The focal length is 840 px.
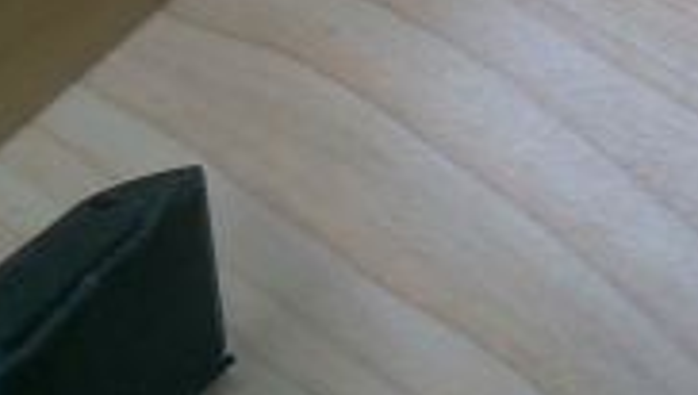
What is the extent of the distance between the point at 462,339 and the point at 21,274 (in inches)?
1.93

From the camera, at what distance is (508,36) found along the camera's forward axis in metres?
0.115

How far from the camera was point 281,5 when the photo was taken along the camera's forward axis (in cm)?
12.5

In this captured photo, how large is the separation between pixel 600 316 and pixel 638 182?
0.72 inches

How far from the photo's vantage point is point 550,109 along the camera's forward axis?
10.9cm

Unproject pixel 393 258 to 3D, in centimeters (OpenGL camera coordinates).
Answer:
(0.6, -0.8, -10.6)

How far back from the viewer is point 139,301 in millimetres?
75

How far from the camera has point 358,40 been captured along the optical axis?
120 millimetres

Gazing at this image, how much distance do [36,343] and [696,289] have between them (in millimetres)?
70

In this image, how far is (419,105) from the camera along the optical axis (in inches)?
4.47

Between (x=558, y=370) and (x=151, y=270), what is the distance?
0.153 feet

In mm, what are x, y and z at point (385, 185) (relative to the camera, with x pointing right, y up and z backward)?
(5, 2, -110)

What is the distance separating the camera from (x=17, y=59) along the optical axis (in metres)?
0.118

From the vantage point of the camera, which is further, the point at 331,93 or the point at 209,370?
the point at 331,93

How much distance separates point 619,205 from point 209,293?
0.050 metres

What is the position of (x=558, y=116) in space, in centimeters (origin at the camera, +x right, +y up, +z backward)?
(2.8, 1.1, -10.8)

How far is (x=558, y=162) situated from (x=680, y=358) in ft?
0.095

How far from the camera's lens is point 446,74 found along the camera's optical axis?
115 mm

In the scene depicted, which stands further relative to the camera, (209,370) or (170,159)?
(170,159)

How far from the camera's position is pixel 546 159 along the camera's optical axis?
10.6 centimetres
